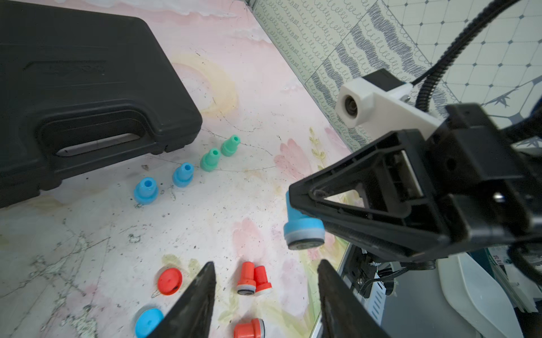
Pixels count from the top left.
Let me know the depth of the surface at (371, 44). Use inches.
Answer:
approx. 21.4 inches
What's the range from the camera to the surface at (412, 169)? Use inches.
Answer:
approx. 4.2 inches
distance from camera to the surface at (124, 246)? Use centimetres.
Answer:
approx. 21.9 centimetres
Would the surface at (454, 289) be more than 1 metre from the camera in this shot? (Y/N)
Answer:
N
